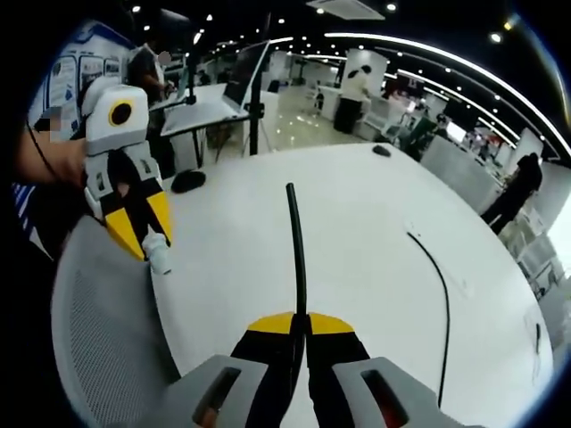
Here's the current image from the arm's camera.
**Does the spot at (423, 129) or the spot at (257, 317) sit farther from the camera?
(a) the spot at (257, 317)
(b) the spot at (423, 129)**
(b)

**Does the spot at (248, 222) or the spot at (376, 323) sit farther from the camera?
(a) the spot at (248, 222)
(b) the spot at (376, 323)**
(a)

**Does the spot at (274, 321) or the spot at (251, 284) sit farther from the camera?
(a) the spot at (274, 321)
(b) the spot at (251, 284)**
(b)

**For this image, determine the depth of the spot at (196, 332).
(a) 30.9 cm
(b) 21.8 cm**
(b)

